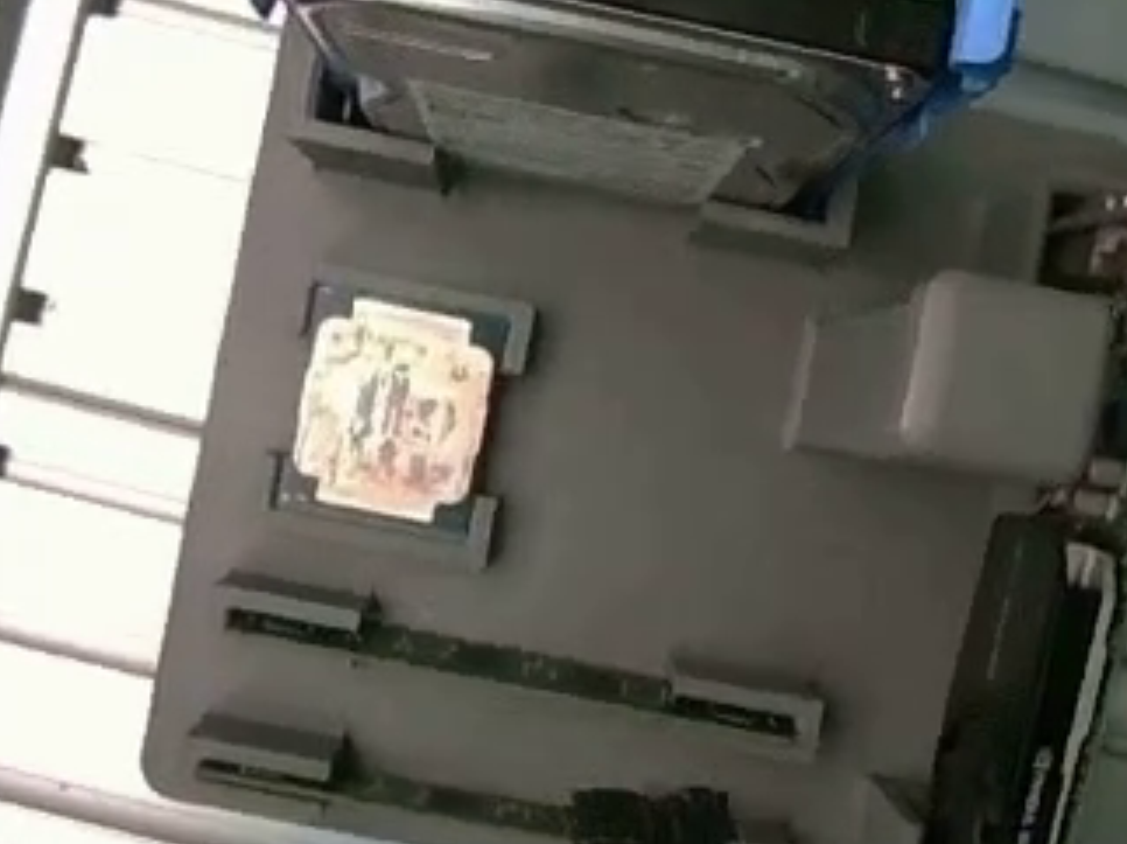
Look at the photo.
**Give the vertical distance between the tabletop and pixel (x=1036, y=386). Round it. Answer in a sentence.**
Pixel (x=1036, y=386) is 15cm above the tabletop.

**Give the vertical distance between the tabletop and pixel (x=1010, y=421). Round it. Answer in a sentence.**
Measured up from the tabletop, pixel (x=1010, y=421) is at 14cm.

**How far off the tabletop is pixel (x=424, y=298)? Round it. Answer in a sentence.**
Pixel (x=424, y=298) is 2cm above the tabletop.

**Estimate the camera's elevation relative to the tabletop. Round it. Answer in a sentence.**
The camera is 35cm above the tabletop.

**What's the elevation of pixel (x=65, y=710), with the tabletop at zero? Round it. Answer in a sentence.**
Pixel (x=65, y=710) is 0cm above the tabletop.

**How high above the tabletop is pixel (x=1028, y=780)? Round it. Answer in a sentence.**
Measured up from the tabletop, pixel (x=1028, y=780) is at 8cm.

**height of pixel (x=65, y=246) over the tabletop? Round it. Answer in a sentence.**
Measured up from the tabletop, pixel (x=65, y=246) is at 0cm.

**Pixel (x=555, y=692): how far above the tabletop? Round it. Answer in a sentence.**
Measured up from the tabletop, pixel (x=555, y=692) is at 2cm.

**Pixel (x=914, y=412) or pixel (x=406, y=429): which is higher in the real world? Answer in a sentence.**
Of pixel (x=914, y=412) and pixel (x=406, y=429), pixel (x=914, y=412) is higher.

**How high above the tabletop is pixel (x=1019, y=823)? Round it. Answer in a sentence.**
Pixel (x=1019, y=823) is 8cm above the tabletop.

